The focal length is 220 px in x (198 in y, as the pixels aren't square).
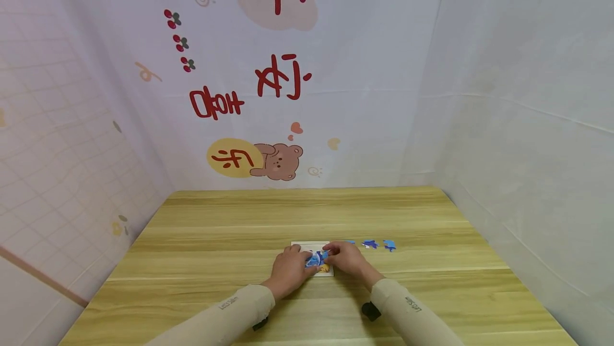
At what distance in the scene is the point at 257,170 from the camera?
76.8cm

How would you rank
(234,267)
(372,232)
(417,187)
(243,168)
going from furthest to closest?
(417,187), (243,168), (372,232), (234,267)

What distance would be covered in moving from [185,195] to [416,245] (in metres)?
0.763

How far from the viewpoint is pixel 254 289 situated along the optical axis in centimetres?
39.9

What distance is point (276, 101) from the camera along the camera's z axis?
2.009 ft

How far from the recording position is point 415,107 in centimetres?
66.3

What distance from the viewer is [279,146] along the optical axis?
28.14 inches

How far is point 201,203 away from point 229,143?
0.252m

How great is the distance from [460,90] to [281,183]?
637 millimetres

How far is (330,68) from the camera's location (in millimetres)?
578

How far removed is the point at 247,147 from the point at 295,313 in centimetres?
50.7

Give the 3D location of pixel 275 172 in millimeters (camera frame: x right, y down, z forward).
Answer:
(-117, 2, 782)

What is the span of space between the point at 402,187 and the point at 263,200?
20.05 inches

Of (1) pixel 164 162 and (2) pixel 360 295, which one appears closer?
(2) pixel 360 295

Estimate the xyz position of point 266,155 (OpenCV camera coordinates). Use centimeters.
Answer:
(-13.6, -6.2, 72.7)

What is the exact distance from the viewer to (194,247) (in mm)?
621

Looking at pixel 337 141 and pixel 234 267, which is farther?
pixel 337 141

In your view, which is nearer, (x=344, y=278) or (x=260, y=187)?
(x=344, y=278)

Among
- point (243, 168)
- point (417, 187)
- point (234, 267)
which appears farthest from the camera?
point (417, 187)

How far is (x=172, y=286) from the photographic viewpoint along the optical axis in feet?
1.734

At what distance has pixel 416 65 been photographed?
59.2 centimetres

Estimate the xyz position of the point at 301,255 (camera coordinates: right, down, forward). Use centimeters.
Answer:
(-1.6, 21.8, 52.7)

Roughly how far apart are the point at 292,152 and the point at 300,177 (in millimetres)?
126
